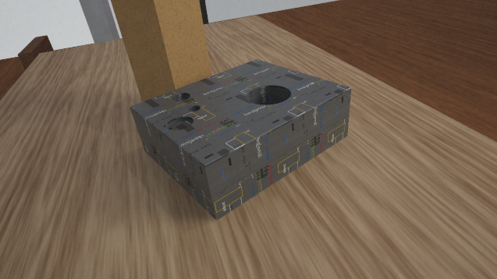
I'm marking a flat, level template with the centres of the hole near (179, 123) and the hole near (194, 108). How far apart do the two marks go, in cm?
2.7
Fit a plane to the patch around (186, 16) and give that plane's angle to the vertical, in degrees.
0
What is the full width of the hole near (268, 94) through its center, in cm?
4.2
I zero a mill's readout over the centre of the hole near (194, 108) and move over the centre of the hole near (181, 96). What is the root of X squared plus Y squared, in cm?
3.3
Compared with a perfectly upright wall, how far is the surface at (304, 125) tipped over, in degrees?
0
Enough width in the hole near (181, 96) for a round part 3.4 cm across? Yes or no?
No.
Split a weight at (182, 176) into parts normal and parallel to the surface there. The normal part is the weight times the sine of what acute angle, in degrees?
0
